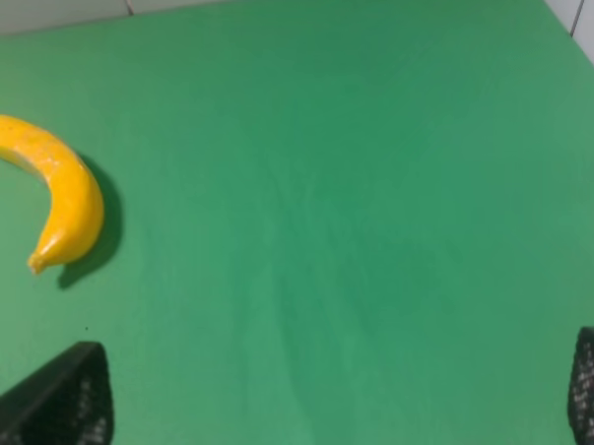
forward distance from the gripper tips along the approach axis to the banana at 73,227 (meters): 0.291
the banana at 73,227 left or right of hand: left
